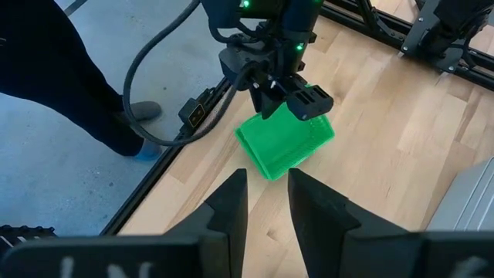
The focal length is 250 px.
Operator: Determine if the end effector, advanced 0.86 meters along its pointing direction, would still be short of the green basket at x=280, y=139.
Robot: no
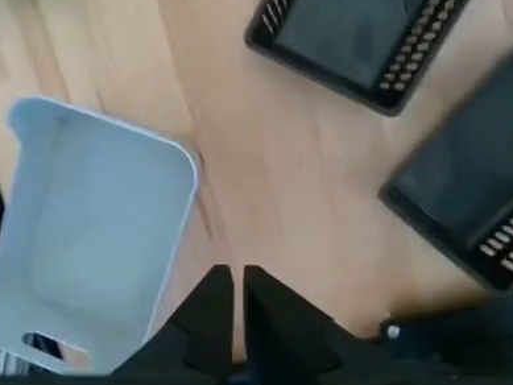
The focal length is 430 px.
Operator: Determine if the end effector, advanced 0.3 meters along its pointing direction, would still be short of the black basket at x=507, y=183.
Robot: no
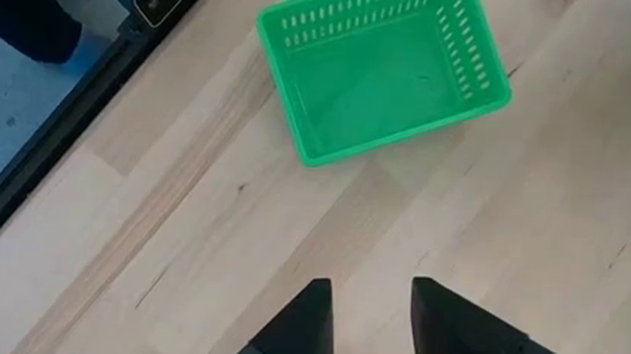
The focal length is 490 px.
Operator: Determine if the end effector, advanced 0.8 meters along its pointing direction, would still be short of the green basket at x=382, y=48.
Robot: no
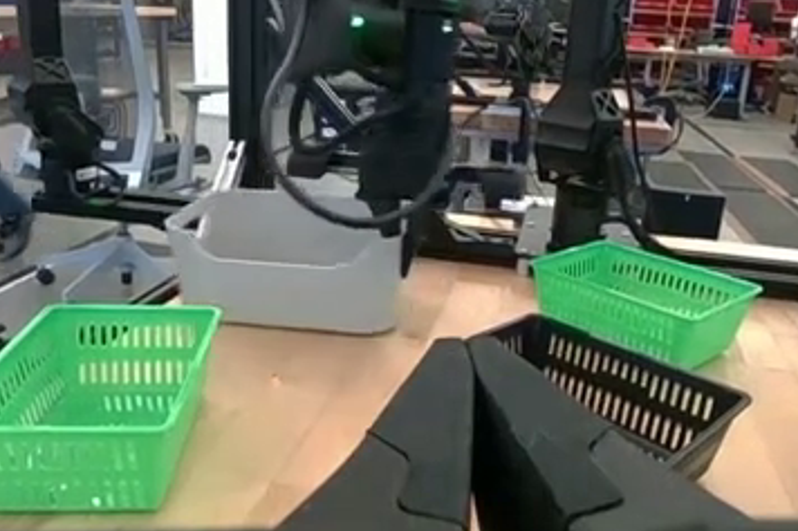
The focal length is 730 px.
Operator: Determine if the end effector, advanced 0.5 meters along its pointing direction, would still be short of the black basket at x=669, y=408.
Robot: no
